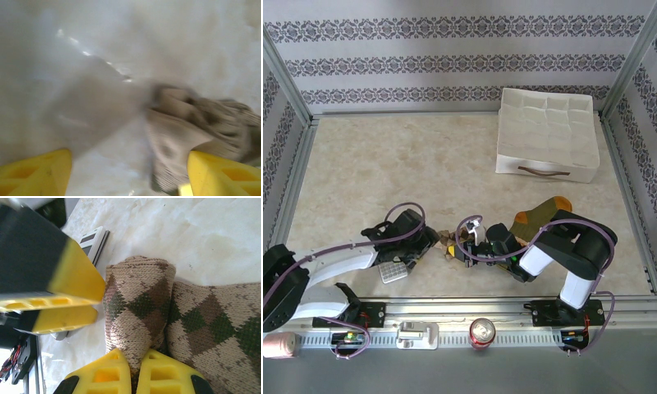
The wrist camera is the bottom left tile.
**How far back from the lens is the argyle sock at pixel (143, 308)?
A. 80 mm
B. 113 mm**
A. 80 mm

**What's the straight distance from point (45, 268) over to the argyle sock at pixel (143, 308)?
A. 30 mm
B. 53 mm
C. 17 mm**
B. 53 mm

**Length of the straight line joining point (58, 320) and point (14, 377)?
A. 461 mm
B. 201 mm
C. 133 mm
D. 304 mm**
B. 201 mm

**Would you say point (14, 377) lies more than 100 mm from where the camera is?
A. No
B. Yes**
B. Yes

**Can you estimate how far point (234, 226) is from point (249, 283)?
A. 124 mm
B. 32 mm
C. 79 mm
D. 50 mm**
D. 50 mm

